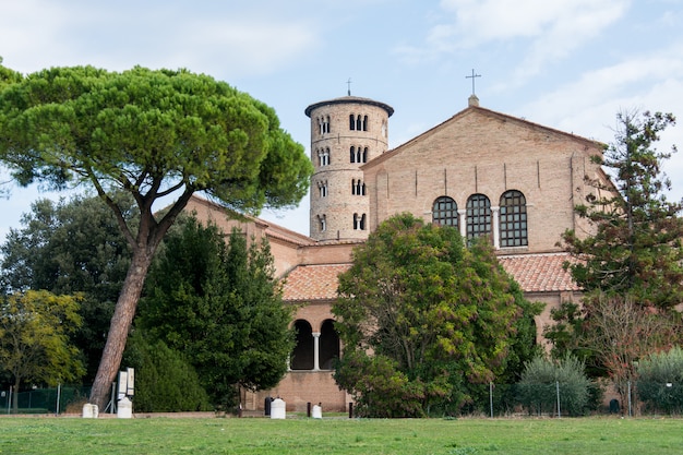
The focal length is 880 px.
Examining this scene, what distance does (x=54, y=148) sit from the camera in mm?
26234

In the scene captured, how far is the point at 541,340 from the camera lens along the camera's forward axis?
3509 centimetres

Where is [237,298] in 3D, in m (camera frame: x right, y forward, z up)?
(-3.60, 30.23, -2.45)

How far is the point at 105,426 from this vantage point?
17.3m

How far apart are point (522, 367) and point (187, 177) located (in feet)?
42.2

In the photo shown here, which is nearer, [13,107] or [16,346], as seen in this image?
[13,107]

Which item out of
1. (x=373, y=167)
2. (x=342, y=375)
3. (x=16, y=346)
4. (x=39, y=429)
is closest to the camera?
(x=39, y=429)

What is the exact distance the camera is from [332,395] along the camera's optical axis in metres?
38.5

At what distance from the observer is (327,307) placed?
39.2 metres

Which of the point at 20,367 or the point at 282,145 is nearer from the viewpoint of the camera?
the point at 282,145

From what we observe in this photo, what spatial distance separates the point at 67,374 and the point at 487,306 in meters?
18.3

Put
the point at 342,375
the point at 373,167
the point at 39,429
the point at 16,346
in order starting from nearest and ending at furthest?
the point at 39,429 < the point at 342,375 < the point at 16,346 < the point at 373,167

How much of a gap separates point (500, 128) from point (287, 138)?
14.1 m

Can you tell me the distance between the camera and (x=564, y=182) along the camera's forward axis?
39.4 meters

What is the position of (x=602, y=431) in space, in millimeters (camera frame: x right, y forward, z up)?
(4785, 16031, -3736)

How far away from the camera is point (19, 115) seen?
26.5m

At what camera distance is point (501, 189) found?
4053cm

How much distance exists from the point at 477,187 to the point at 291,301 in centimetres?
1017

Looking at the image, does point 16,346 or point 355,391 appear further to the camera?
point 16,346

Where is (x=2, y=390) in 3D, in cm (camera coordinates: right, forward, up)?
(-1577, 4075, -757)

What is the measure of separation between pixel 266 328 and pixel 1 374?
49.7 feet

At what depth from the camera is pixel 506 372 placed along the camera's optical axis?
1160 inches

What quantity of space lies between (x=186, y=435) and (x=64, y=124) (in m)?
14.4
